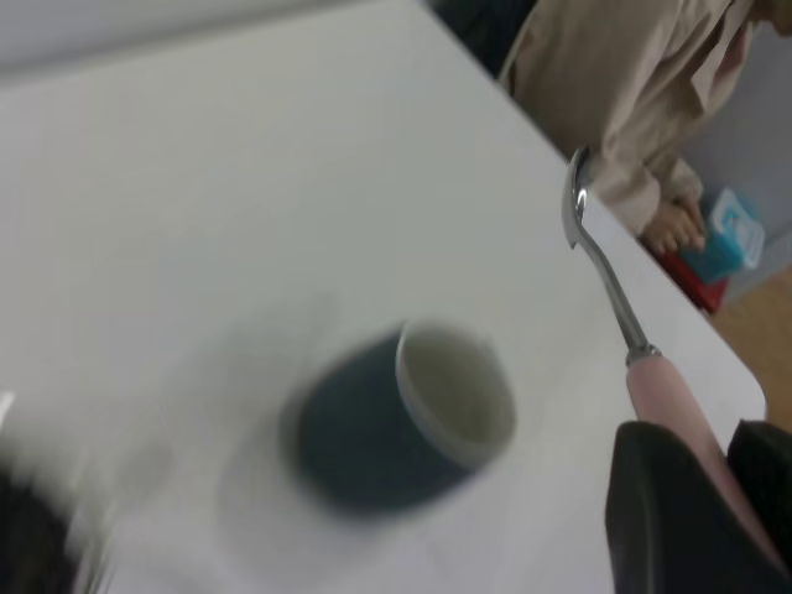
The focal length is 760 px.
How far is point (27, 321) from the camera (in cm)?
33.3
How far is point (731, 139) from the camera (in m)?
1.458
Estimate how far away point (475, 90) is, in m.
0.759
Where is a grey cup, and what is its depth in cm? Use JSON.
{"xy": [408, 413], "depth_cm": 33.4}
